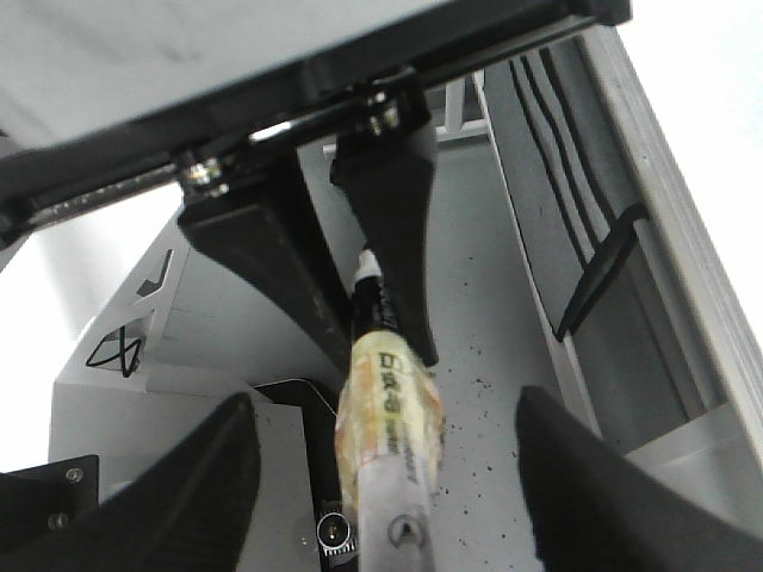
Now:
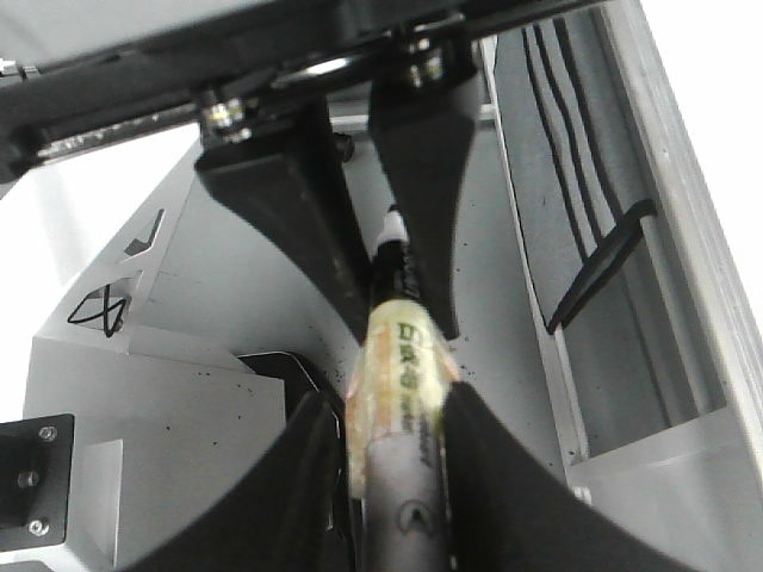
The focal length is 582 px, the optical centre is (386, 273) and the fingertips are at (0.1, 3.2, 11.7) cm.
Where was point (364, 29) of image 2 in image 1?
[325, 88]
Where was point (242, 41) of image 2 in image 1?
[216, 107]
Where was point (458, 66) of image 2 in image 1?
[413, 114]
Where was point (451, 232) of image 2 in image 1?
[421, 267]
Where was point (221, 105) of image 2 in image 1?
[199, 164]
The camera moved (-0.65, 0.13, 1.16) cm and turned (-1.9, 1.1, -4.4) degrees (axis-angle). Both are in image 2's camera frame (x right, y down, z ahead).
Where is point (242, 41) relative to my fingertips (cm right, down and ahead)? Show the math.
Same point in image 1: (216, 107)
Lens distortion: small
With the camera's turn undone = (216, 107) rotated by (1.9, -1.1, 4.4) degrees = (216, 72)
Shift in y = 72 - 41 = 31 px
Pixels from centre = 72 - 273 = -201 px
Depth = (focal length × move down - pixels from centre × move ahead) / shift = (582 × 0.13 - (-201) × 1.16) / 31 = (75.66 - (-233.16)) / 31 = 308.82 / 31 = 10.0 cm
Right of the camera = (x - centre x) × depth / focal length = (242 - 386) × 10.0 / 582 = -2.5 cm
Down from the camera = (y - centre y) × depth / focal length = (41 - 273) × 10.0 / 582 = -4.0 cm
From the fingertips = (right, down, depth) - fingertips = (-2.5, -4.0, 10.0) - (0.1, 3.2, 11.7) = (-2.6, -7.2, -1.7) cm
Between the fingers? no
